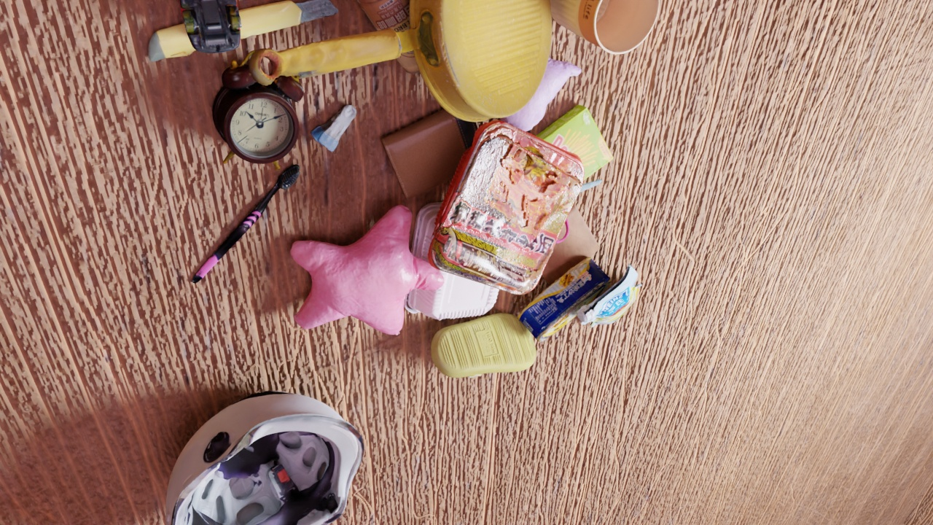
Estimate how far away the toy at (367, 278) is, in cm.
84.3
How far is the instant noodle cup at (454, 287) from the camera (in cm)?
90.9
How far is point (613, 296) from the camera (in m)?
1.01
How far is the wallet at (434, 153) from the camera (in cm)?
81.0
